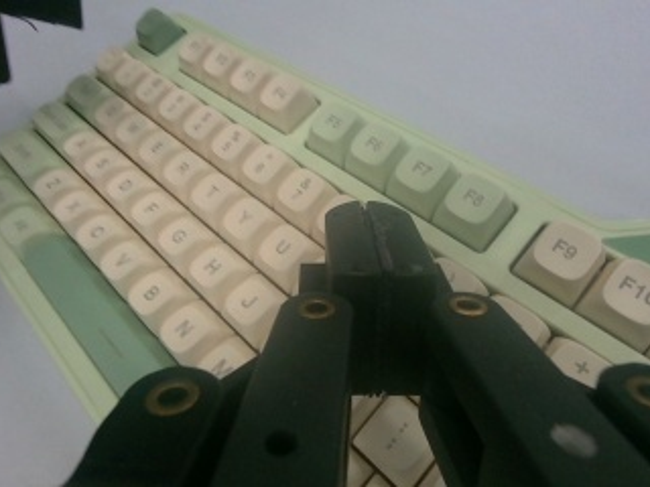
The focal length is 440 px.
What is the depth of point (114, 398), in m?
0.131
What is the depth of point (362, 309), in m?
0.078
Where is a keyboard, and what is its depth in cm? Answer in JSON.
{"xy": [143, 203], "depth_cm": 16.1}
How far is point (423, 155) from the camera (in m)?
0.139
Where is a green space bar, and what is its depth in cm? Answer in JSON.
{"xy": [128, 354], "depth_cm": 13.3}
